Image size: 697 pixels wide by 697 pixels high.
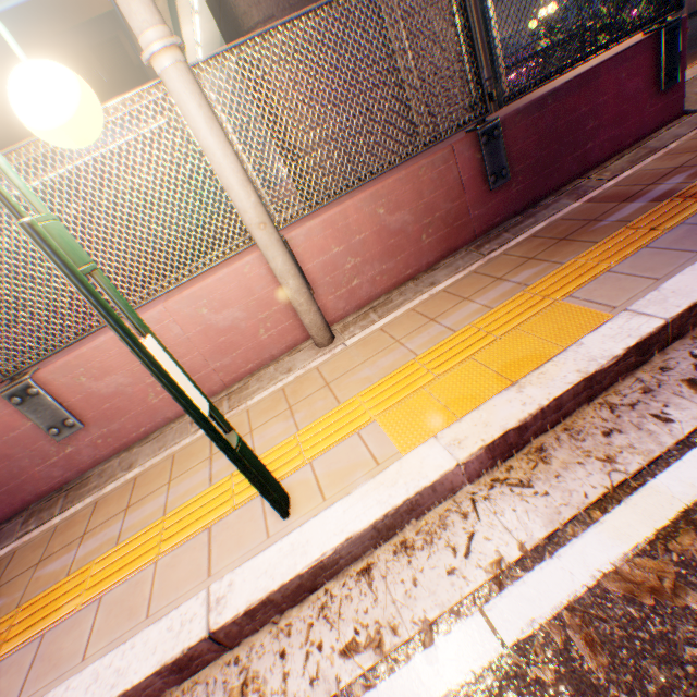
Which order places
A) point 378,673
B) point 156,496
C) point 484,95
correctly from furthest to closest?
1. point 484,95
2. point 156,496
3. point 378,673

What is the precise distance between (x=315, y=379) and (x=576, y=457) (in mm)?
1872

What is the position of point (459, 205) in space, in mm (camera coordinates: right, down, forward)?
(1121, -1452, 3533)

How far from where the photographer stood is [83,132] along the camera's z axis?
1.33 m

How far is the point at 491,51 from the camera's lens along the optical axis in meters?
2.91

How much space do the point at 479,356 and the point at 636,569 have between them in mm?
1258

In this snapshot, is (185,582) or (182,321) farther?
(182,321)

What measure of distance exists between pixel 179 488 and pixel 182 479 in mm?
80

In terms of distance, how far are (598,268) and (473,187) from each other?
1559 millimetres

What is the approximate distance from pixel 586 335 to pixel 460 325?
0.83m

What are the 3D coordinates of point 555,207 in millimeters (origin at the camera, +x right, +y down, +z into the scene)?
(2146, -1459, 3605)

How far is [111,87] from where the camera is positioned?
734 inches

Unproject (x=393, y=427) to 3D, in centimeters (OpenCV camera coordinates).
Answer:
(27, 47, 208)

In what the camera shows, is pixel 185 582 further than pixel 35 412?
No

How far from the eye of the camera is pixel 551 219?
347 cm

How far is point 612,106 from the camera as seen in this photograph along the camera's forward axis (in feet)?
12.2

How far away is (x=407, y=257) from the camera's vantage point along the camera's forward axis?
355 cm

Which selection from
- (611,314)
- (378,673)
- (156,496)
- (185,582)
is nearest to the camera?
(378,673)

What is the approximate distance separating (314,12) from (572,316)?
273 cm

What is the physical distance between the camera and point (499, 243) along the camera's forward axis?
3484 millimetres

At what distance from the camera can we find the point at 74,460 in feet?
10.3

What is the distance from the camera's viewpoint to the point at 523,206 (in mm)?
3793
